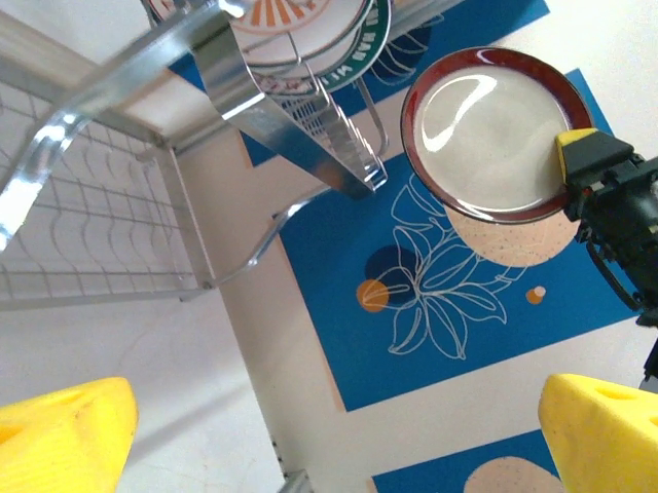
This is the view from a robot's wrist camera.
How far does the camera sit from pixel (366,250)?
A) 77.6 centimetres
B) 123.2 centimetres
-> A
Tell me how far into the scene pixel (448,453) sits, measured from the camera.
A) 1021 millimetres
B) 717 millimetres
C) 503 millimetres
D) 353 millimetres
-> B
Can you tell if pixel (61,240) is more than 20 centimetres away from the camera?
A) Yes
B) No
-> A
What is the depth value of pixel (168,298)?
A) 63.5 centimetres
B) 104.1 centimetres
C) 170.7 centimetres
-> A
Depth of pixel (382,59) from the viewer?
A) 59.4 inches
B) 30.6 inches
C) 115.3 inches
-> B
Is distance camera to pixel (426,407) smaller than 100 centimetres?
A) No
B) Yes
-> B
